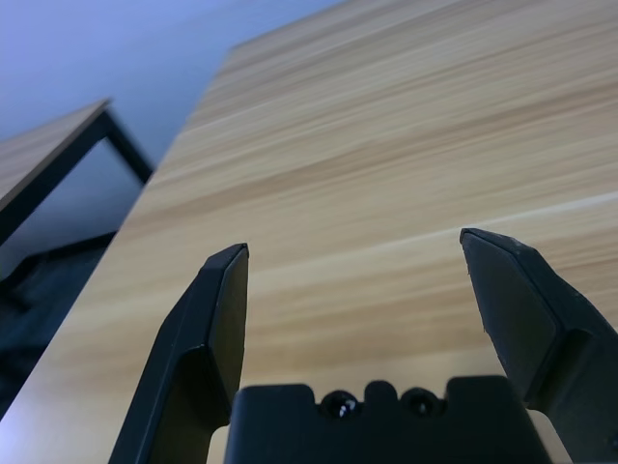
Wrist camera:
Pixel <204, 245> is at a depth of 33.3 cm.
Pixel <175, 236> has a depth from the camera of 36.2 cm.
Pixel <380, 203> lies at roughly 28.6 cm from the camera.
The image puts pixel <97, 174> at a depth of 151.6 cm.
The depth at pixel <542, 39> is 37.3 cm.
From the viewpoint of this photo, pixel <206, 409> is 8.2 cm away.
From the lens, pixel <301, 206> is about 31.9 cm away.
